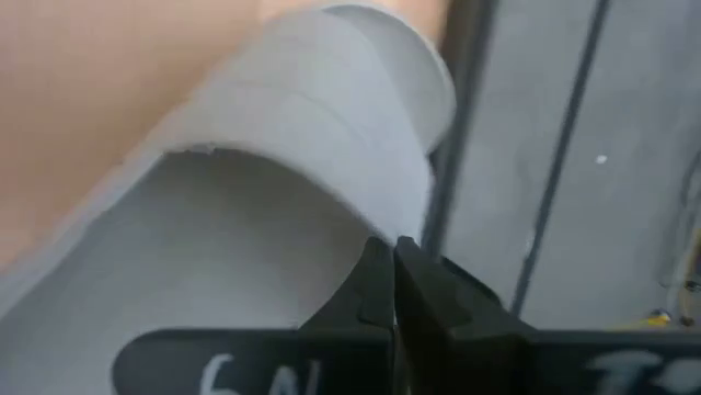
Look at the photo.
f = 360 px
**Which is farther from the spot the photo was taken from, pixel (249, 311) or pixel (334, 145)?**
Pixel (249, 311)

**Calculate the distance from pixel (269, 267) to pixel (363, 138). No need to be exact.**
0.07 metres

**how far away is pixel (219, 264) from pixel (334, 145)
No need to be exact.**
0.08 metres

